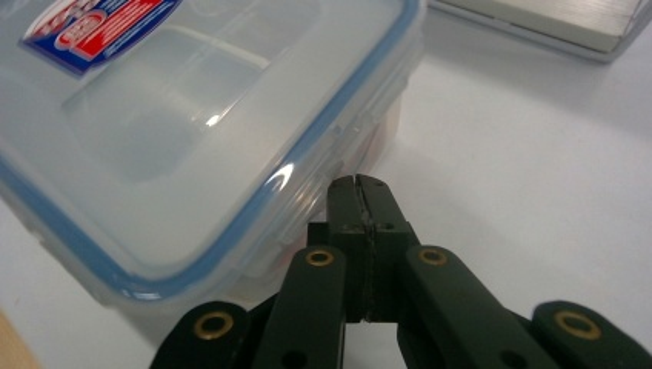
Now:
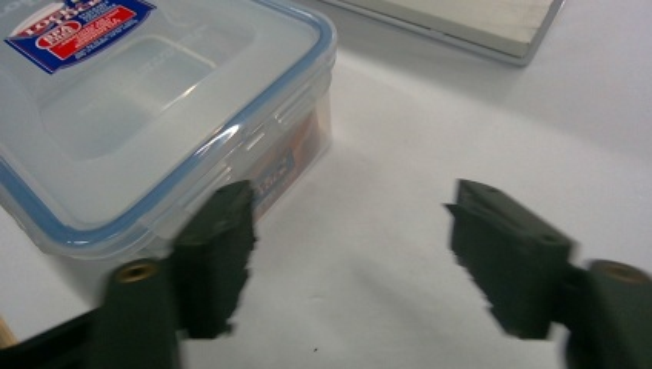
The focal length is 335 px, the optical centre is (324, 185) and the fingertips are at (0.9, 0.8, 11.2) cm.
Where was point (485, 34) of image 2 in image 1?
[564, 25]
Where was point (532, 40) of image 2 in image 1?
[626, 33]
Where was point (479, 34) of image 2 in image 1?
[556, 25]
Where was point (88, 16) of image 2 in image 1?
[112, 4]
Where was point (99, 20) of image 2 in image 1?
[126, 7]
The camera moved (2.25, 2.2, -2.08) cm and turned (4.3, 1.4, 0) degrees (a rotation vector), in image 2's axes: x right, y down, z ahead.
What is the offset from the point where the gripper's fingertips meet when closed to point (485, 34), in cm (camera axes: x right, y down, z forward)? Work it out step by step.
Same point in image 1: (564, 25)
Lens distortion: small
Corrected for the turn = (564, 25) rotated by (-4.3, -1.4, 0) degrees = (545, 57)
Parallax in x = 545 − 485 = 60 px
Pixels from centre = 545 − 324 = 221 px
Depth = (focal length × move right − pixels from centre × move ahead) ÷ parallax = (335 × 2.25 − 221 × (-2.08)) ÷ 60 = (753.75 − (-459.68)) ÷ 60 = 1213.43 ÷ 60 = 20.2 cm
Right of the camera = (x − centre x) × depth ÷ focal length = (485 − 324) × 20.2 ÷ 335 = 9.7 cm
Down from the camera = (y − centre y) × depth ÷ focal length = (34 − 185) × 20.2 ÷ 335 = -9.1 cm
From the fingertips = (right, down, depth) − fingertips = (9.7, -9.1, 20.2) − (0.9, 0.8, 11.2) = (8.8, -9.9, 9.0) cm
Is that point where the fingertips would close? no
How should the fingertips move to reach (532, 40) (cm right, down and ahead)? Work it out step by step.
Same point in image 1: (626, 33)
Lens distortion: small
Corrected for the turn = (626, 33) rotated by (-4.3, -1.4, 0) degrees = (603, 65)
Parallax in x = 603 − 532 = 71 px
Pixels from centre = 603 − 324 = 279 px
Depth = (focal length × move right − pixels from centre × move ahead) ÷ parallax = (335 × 2.25 − 279 × (-2.08)) ÷ 71 = (753.75 − (-580.32)) ÷ 71 = 1334.07 ÷ 71 = 18.8 cm
Right of the camera ≈ 11.9 cm
Down from the camera ≈ -8.2 cm
From the fingertips = (right, down, depth) − fingertips = (11.9, -8.2, 18.8) − (0.9, 0.8, 11.2) = (11.0, -9.0, 7.6) cm
Is that point where the fingertips would close? no
